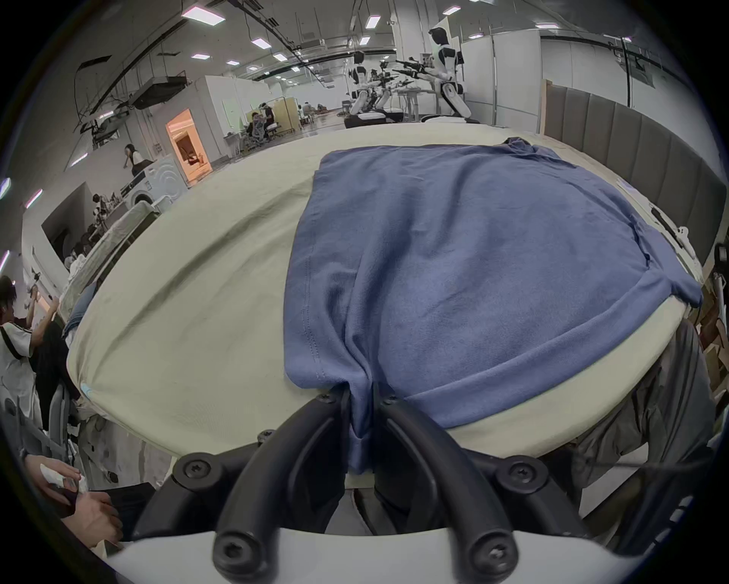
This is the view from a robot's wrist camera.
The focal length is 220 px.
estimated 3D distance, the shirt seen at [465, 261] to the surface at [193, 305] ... 25 cm
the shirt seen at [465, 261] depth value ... 15 cm
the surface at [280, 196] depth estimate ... 29 cm
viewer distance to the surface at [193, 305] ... 17 cm
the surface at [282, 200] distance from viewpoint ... 27 cm
